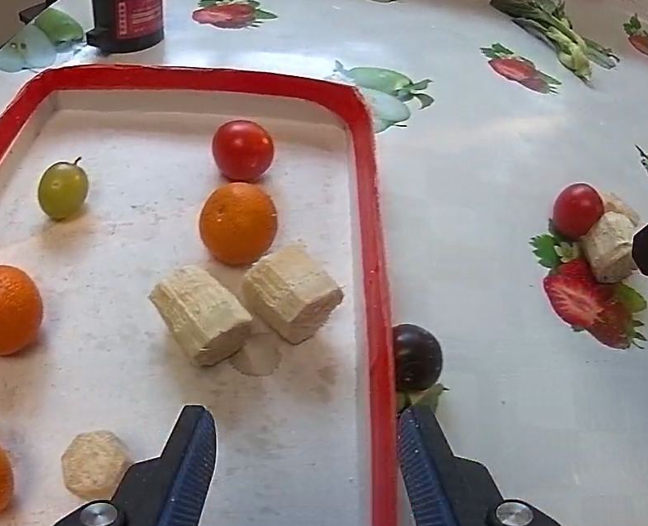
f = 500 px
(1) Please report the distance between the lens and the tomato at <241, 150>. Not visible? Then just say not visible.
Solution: 0.245 metres
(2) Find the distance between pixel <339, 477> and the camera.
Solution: 0.171 metres
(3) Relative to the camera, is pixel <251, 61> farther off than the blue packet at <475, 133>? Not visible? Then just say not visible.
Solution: not visible
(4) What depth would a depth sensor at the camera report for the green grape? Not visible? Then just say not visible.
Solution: 0.217 metres
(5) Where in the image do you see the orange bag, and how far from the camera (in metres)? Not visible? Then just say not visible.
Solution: not visible
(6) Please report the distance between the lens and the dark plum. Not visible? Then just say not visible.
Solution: 0.187 metres
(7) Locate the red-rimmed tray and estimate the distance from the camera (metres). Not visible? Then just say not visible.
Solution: <371, 243>, 0.221 metres
